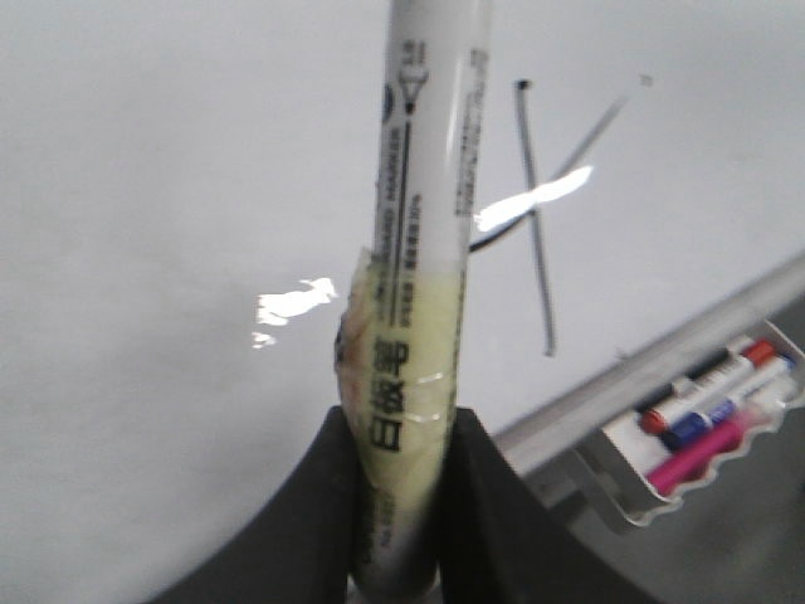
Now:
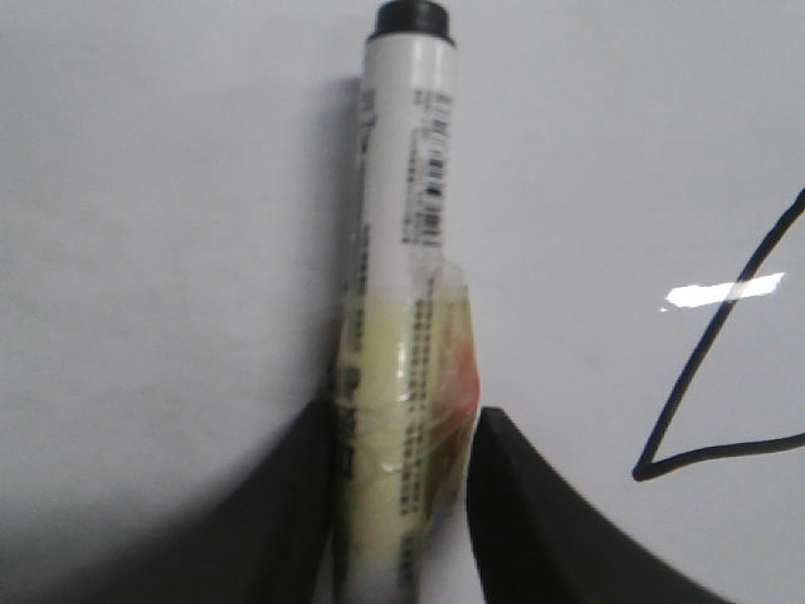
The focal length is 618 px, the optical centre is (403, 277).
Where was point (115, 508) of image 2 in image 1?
out of view
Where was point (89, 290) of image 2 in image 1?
out of view
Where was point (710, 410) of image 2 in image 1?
hidden
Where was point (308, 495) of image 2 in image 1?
on the gripper
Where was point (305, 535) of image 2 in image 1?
on the gripper
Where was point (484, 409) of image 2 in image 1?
on the gripper
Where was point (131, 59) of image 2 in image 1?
out of view
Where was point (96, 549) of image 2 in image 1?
out of view
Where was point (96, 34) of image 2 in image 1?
out of view
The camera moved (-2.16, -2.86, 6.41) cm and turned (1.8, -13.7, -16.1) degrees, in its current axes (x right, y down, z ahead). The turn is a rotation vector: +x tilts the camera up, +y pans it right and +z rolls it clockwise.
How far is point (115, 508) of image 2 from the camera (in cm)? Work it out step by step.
In image 1: out of view, so can't triangulate
Depth ≈ 11.2 cm
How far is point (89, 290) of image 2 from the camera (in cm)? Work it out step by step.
In image 1: out of view, so can't triangulate
Depth ≈ 10.7 cm
